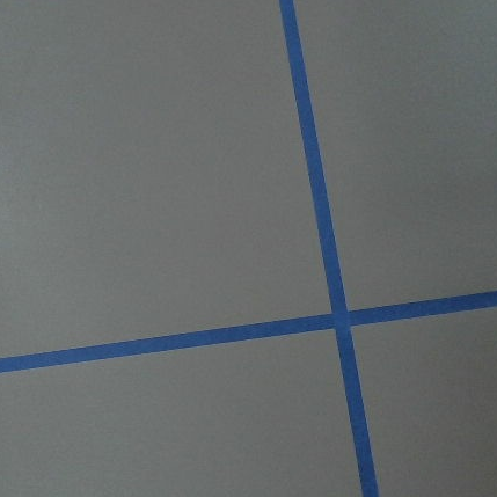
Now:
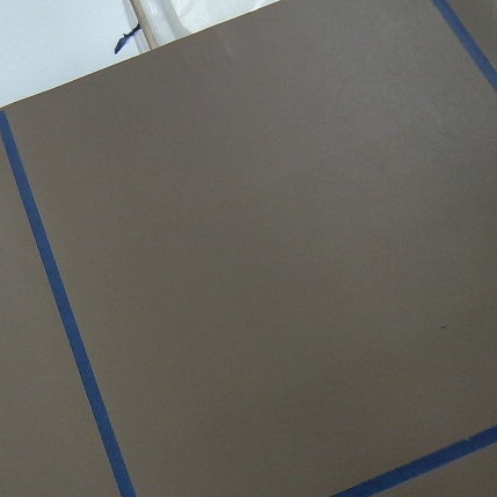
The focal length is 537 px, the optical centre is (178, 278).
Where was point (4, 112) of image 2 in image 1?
out of view
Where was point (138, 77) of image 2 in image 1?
out of view
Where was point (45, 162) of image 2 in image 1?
out of view
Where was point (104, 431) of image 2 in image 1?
[312, 170]
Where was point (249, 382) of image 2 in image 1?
[486, 153]
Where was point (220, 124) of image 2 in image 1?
out of view
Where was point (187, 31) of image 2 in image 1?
out of view
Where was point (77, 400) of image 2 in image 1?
[288, 132]
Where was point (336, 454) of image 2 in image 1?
out of view
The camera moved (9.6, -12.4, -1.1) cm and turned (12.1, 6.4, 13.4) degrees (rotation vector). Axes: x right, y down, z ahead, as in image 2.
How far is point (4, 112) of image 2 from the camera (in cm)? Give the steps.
Match in image 1: out of view, so can't triangulate
Depth by eye ≈ 48.9 cm
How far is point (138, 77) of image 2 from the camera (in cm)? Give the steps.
Match in image 1: out of view, so can't triangulate
Depth by eye ≈ 48.7 cm
